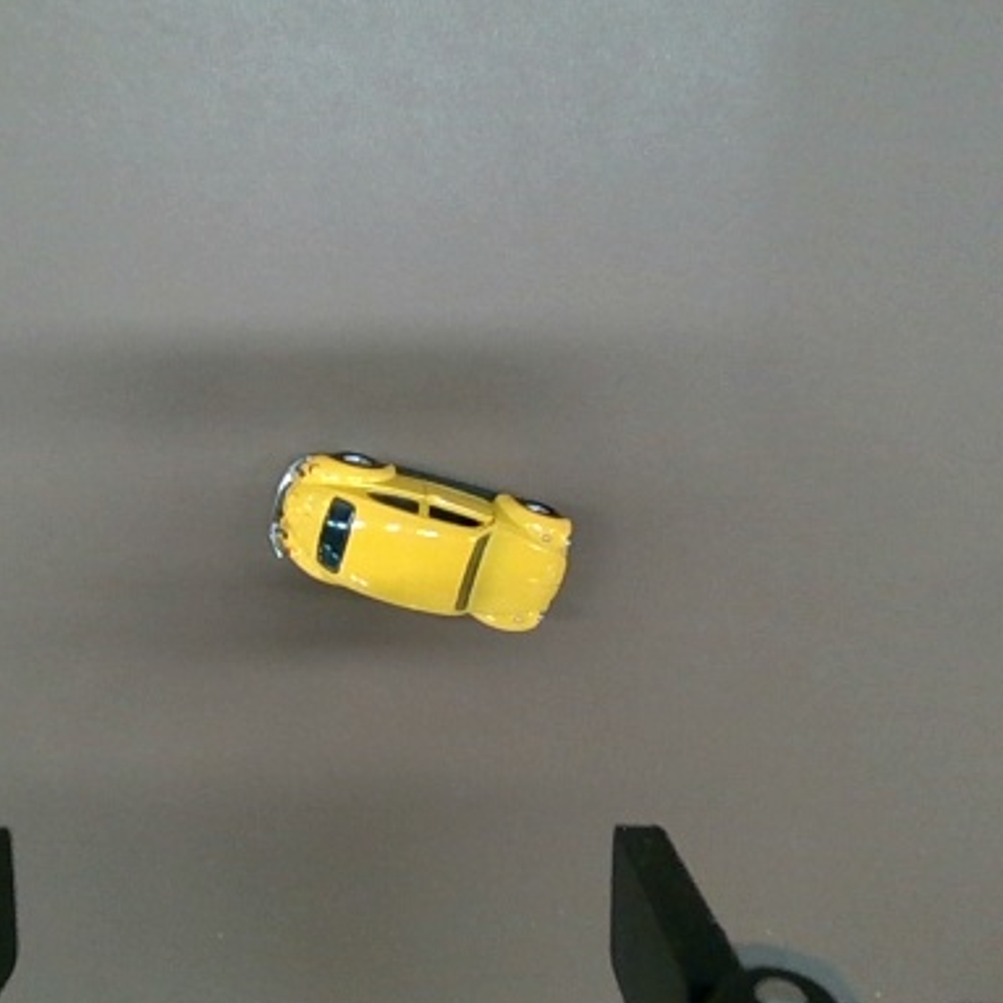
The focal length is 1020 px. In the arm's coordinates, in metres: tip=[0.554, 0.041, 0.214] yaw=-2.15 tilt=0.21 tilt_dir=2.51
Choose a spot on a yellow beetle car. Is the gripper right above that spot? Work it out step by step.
Yellow beetle car: at (428, 543)
Spot straight below the gripper: (355, 474)
Error right in the image ~ 0.025 m
Error up in the image ~ -0.020 m
Image right, in the arm's axes = (cos(yaw), sin(yaw)) = (cos(-2.15), sin(-2.15)) = (-0.547, -0.837)
Image up, in the arm's axes = (-sin(yaw), cos(yaw)) = (0.837, -0.547)
Move = error right * image right + error up * image up = 0.025 * (-0.547, -0.837) + (-0.020) * (0.837, -0.547) = (-0.030, -0.010) m
Target = tip + move = (0.554, 0.041) + (-0.030, -0.010) = (0.524, 0.031) m
Distance to move = sqrt((-0.030)**2 + (-0.010)**2) = 0.032 m
Lined up (within 0.02 m)? 0.032 >= 0.02, so no
